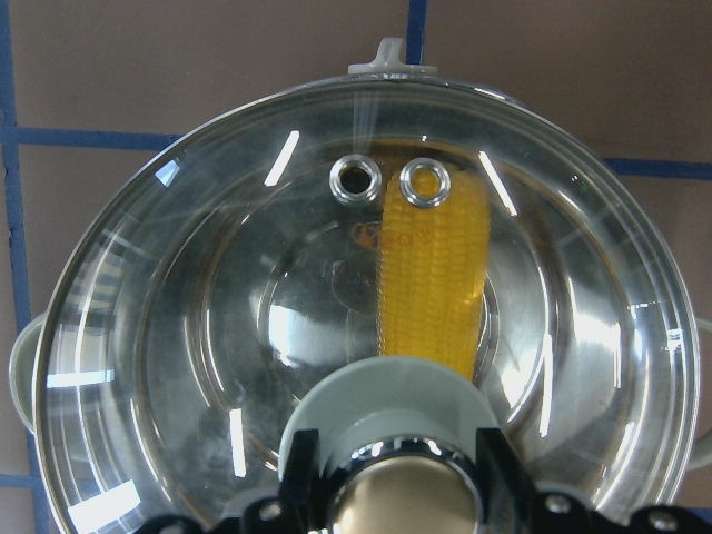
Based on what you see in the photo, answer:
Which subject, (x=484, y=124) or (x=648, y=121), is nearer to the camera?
(x=484, y=124)

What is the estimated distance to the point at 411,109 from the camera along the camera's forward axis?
0.195 m

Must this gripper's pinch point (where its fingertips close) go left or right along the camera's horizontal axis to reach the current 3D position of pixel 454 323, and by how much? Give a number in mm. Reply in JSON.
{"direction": "right", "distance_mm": 32}

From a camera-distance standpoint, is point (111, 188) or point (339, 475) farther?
point (111, 188)

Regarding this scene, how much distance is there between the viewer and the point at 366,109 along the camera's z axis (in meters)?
0.193

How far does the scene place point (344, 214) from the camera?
26.0 cm

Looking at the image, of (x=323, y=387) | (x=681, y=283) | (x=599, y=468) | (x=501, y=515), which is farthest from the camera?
(x=599, y=468)

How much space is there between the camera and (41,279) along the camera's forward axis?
0.327 metres

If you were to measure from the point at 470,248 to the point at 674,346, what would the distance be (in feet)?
0.291

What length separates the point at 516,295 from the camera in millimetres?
263

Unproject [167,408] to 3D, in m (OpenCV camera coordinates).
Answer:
(-0.087, 0.065, 0.229)

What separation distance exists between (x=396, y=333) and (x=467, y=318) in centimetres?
3.4

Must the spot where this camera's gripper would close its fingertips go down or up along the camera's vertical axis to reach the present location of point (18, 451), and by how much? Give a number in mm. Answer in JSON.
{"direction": "down", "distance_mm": 70}

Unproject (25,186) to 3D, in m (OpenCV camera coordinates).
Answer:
(-0.208, -0.048, 0.315)

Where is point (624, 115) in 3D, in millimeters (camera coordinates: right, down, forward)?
(156, -88, 305)

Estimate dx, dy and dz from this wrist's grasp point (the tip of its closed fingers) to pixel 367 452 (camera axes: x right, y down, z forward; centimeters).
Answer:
(-0.9, -0.8, -1.7)

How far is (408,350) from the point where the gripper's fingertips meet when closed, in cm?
8.4

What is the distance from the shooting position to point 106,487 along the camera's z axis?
199 mm

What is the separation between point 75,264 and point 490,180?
163 millimetres

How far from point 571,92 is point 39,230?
13.19 inches

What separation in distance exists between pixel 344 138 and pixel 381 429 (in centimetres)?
11.2

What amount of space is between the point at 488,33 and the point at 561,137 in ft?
0.443

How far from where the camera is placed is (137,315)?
0.665 ft

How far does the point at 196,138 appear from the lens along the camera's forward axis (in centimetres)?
17.9

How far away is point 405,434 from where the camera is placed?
146mm

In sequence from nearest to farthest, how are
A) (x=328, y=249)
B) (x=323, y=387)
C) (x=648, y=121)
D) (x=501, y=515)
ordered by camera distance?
(x=501, y=515)
(x=323, y=387)
(x=328, y=249)
(x=648, y=121)

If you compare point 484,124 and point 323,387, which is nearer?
point 323,387
